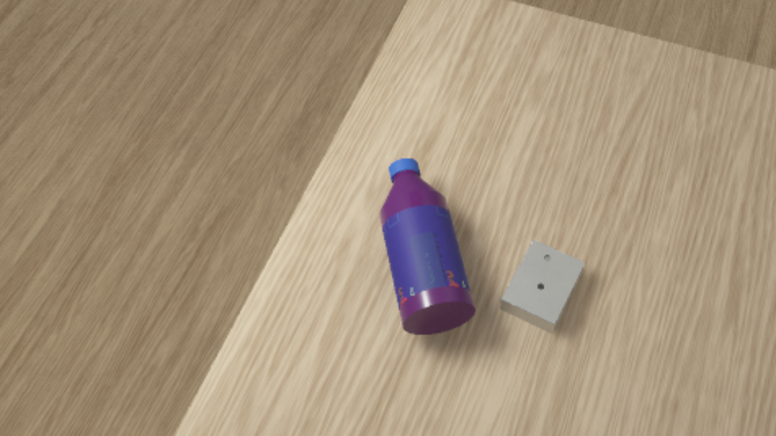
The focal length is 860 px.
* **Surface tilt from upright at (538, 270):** 89°
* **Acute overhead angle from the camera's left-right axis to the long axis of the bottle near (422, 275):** 79°
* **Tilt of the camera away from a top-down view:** 30°
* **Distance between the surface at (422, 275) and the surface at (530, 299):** 0.107 meters
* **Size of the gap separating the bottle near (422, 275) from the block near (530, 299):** 0.028 meters
